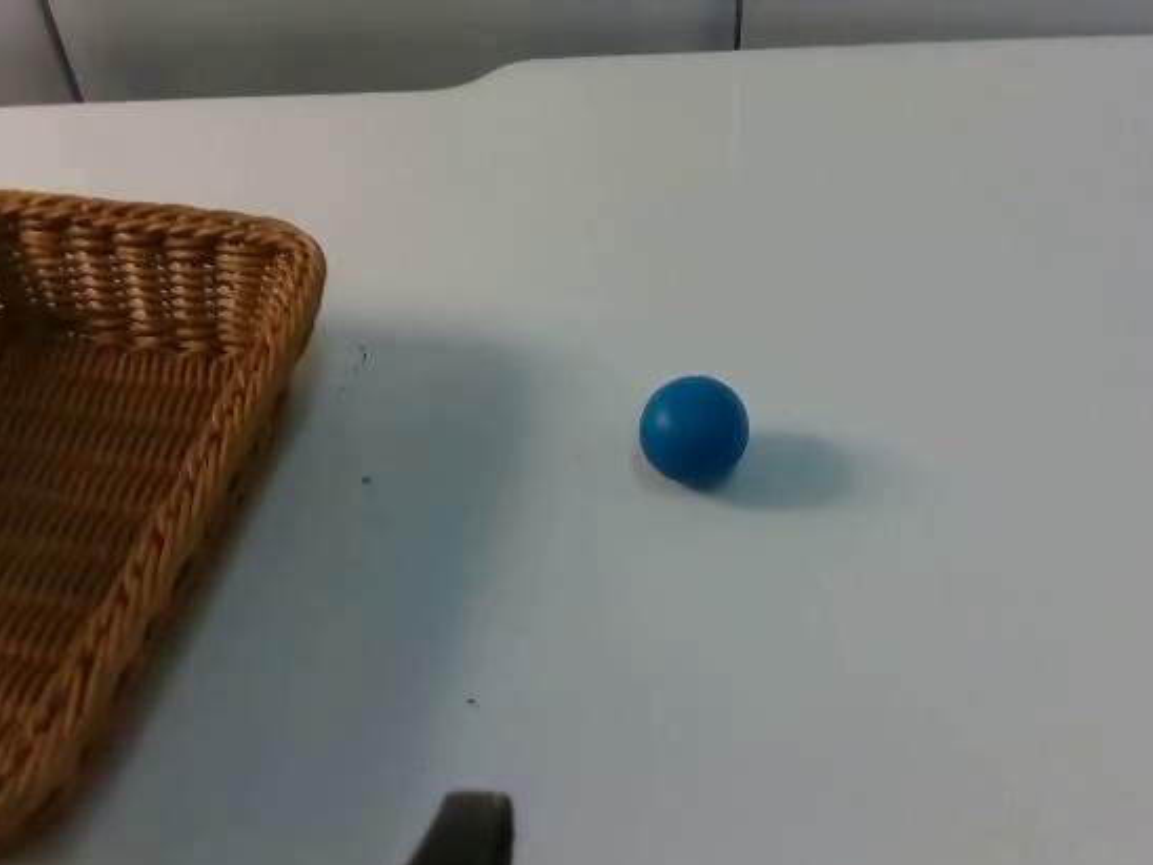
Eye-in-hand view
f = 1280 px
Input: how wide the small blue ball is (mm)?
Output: 44
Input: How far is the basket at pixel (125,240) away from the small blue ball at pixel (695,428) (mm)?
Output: 261
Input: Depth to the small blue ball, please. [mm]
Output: 507
